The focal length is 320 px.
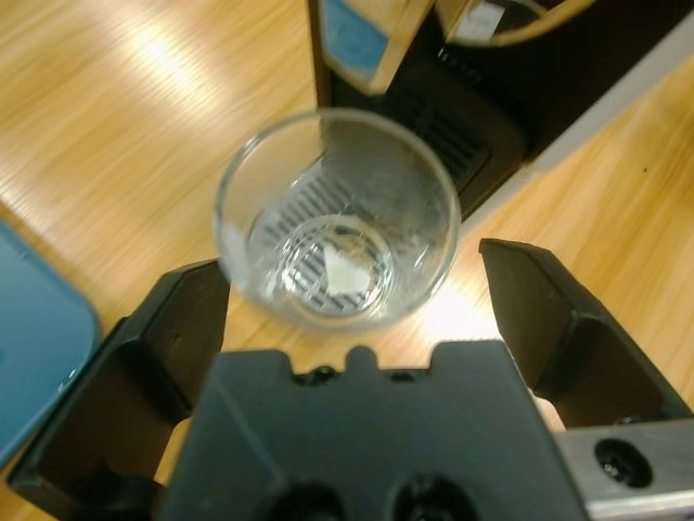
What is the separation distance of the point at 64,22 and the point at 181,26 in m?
0.09

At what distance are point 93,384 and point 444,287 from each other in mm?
182

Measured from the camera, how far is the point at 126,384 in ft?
0.23

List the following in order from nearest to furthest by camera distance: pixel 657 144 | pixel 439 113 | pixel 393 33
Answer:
pixel 393 33
pixel 439 113
pixel 657 144

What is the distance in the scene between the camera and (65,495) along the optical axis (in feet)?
0.17

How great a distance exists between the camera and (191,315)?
0.09 meters

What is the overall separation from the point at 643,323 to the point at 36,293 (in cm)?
37.8

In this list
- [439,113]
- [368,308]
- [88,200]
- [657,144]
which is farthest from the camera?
[657,144]

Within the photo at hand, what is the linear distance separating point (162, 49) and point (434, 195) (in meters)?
0.25

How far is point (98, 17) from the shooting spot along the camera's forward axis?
22.5 centimetres

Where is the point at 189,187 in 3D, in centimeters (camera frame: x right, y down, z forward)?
(-10.4, -6.0, 20.4)

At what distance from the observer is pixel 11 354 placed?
169mm

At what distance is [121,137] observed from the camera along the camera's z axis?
0.676ft

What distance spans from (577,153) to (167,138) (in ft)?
0.96

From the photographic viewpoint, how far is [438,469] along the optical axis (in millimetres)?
41

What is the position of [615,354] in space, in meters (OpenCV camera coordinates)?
(0.055, 0.015, 0.067)

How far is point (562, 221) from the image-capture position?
227mm

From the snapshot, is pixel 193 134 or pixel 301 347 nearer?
pixel 301 347

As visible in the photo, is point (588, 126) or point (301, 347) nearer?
point (588, 126)

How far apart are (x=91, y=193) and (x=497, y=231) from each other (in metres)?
0.26

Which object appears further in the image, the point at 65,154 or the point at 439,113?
the point at 65,154

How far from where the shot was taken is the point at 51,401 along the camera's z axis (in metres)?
0.16

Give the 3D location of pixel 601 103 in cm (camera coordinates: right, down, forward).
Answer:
(5.8, -4.2, 7.4)
